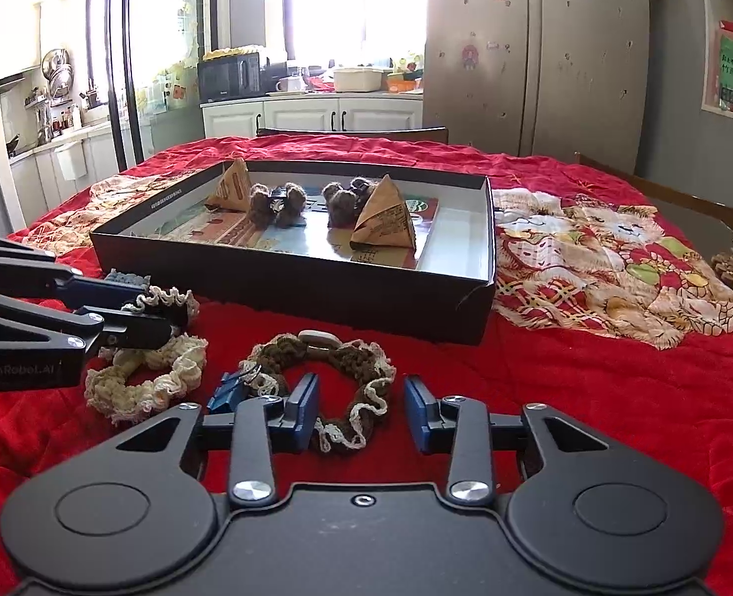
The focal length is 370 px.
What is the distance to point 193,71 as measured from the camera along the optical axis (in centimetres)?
186.6

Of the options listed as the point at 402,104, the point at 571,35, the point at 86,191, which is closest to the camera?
the point at 86,191

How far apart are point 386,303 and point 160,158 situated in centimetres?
67.5

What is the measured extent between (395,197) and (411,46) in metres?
2.085

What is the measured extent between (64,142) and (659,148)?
3852 millimetres

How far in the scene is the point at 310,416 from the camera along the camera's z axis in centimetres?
10.6

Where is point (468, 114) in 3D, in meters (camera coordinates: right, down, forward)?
(0.394, -0.704, 1.267)

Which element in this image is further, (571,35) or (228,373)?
(571,35)

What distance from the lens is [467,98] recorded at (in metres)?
1.235

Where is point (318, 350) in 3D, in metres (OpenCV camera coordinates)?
(-0.025, 0.027, 0.192)

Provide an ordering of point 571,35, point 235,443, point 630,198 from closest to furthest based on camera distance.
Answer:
1. point 235,443
2. point 630,198
3. point 571,35

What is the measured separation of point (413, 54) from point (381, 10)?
449 millimetres

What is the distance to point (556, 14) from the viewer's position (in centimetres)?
93.3

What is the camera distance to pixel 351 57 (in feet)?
6.313

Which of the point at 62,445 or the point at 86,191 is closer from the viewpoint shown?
the point at 62,445

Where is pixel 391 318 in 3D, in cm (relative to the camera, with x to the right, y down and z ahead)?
(1.4, 1.1, 20.7)

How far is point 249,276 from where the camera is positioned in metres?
0.221

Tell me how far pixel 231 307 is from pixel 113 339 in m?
0.091

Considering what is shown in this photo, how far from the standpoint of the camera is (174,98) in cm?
183.7

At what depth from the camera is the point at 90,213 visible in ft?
1.332

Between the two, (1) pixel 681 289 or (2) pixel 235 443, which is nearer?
(2) pixel 235 443

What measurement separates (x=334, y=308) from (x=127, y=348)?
12.2cm

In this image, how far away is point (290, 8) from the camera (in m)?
1.835
